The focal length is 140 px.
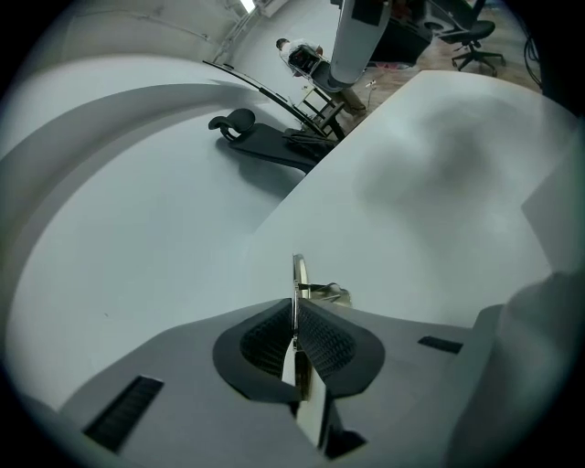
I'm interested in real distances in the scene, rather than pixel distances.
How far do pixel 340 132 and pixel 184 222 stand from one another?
1.238 meters

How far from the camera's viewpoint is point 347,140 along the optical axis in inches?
9.16

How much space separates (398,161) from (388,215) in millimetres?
76

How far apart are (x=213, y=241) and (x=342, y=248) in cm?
38.0

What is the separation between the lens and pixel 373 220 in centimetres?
13.8

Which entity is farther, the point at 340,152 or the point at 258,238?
the point at 258,238

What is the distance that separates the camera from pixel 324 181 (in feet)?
0.798

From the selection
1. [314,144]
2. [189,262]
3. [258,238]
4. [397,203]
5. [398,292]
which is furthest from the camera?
[314,144]

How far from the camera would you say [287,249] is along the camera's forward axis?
256 mm

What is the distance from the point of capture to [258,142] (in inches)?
26.10

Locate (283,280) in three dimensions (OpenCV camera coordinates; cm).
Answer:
(-1.7, 8.1, 22.8)

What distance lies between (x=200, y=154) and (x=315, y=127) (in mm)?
1115

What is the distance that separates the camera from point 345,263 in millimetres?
148

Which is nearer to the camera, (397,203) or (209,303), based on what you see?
(397,203)

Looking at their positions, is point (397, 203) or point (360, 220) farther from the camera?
point (360, 220)

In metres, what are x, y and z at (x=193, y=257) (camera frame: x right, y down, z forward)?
(-0.275, 0.066, 0.327)

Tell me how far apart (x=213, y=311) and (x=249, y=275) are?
0.435 feet

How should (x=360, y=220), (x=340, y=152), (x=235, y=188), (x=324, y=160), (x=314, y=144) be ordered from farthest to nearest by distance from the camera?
(x=314, y=144) → (x=235, y=188) → (x=324, y=160) → (x=340, y=152) → (x=360, y=220)

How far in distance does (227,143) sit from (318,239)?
0.890 meters

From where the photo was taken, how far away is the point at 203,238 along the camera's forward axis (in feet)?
1.222

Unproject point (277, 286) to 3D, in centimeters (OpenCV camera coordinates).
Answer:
(-2.9, 9.6, 23.7)

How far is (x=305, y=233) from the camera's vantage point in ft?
0.753

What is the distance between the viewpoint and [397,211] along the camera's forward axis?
11.9cm
